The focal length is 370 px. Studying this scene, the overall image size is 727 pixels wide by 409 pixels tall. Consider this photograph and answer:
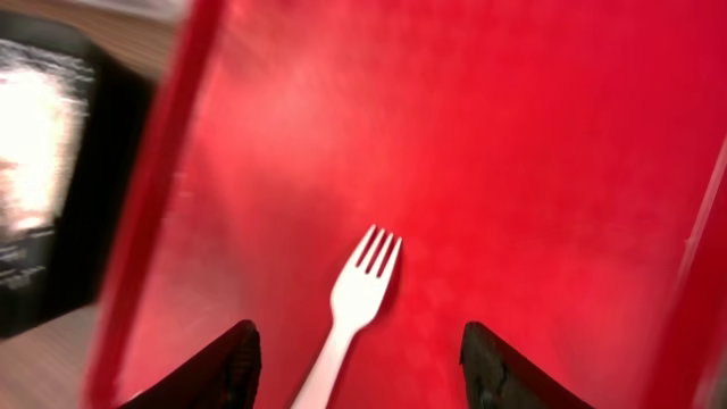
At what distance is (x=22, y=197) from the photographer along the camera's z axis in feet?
0.814

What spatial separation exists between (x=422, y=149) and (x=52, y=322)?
26.8cm

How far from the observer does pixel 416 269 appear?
0.631 ft

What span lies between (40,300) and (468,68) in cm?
26.7

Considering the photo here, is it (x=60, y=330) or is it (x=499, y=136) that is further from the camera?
(x=60, y=330)

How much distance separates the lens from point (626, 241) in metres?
0.171

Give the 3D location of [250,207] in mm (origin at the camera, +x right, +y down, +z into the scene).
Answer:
(-64, 2, 214)

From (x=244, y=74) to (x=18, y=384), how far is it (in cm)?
26.0

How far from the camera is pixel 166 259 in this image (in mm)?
225

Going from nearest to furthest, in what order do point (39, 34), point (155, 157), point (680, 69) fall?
point (680, 69) → point (155, 157) → point (39, 34)

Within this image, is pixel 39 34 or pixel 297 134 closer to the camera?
pixel 297 134

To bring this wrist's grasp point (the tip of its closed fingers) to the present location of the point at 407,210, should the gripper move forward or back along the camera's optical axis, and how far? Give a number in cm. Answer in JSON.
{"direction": "forward", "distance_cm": 10.0}

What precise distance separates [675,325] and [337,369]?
0.526ft

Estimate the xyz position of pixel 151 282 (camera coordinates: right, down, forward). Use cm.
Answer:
(-12.9, 4.9, 22.7)

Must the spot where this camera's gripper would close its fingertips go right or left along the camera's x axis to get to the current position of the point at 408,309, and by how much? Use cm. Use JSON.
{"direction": "right", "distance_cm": 2.5}

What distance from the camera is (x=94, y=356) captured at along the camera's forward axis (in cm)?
21.9

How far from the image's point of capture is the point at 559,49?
18.1 centimetres

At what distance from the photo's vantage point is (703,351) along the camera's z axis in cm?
15.5

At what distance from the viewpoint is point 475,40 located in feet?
0.624

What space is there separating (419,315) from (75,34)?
11.41 inches

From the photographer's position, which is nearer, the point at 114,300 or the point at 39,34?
the point at 114,300

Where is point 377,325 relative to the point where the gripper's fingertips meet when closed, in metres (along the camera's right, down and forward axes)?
(0.009, 0.030, 0.101)

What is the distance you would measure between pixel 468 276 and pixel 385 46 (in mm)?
130

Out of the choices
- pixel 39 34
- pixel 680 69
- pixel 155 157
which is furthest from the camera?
pixel 39 34

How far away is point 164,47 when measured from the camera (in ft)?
0.774

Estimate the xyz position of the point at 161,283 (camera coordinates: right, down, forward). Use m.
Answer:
(-0.122, 0.049, 0.225)

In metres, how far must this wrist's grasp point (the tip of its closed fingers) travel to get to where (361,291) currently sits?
0.099
